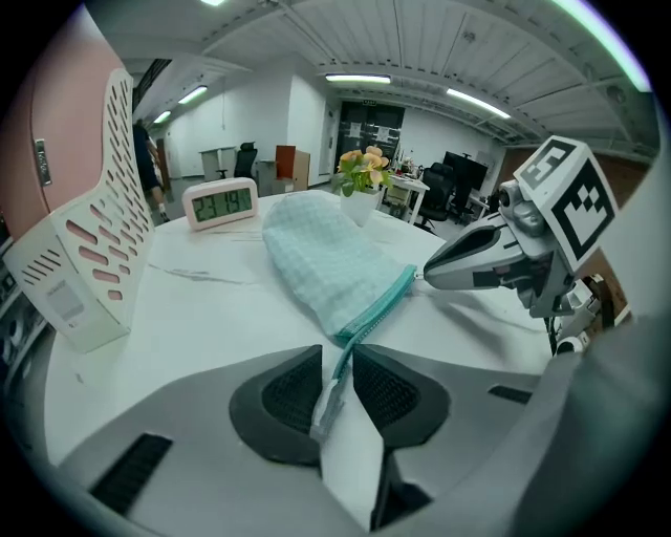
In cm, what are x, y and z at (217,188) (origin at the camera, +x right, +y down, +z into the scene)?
(-20.4, -13.8, 21.8)

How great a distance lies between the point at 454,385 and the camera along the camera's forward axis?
4.7cm

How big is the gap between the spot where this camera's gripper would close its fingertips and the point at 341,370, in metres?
0.02

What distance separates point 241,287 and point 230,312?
31 millimetres

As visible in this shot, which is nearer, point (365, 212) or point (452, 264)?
point (452, 264)

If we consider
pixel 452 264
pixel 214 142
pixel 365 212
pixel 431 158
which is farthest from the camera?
pixel 431 158

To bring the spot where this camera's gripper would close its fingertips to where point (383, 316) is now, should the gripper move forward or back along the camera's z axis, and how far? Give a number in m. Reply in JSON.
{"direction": "forward", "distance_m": 0.027}

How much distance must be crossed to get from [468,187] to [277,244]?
182.24 inches

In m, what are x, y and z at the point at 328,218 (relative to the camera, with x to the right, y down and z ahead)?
(-0.009, -0.061, 0.192)

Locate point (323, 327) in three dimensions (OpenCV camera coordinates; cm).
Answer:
(-1.1, 5.2, 13.3)

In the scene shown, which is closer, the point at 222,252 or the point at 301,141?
the point at 222,252

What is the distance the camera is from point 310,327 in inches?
5.12

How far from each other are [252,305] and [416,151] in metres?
4.74

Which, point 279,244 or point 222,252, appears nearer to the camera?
point 279,244

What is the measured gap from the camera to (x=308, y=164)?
9.562 ft

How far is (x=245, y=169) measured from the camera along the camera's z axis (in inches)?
90.77

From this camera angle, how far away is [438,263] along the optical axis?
153 millimetres

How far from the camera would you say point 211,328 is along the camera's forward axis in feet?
0.37

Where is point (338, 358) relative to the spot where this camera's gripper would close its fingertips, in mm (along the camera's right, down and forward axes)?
(-6, 21, 10)

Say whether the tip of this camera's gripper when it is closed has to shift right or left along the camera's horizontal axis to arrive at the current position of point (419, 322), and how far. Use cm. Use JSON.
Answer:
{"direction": "right", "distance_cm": 7.6}

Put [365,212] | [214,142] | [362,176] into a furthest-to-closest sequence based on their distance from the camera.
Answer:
[214,142], [365,212], [362,176]

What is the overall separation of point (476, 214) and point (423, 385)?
4.74 meters

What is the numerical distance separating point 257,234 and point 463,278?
0.921 feet

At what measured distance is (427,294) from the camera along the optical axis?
17.7 cm

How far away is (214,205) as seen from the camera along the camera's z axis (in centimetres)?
22.7

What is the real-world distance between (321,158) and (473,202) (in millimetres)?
3950

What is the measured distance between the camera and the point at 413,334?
132 mm
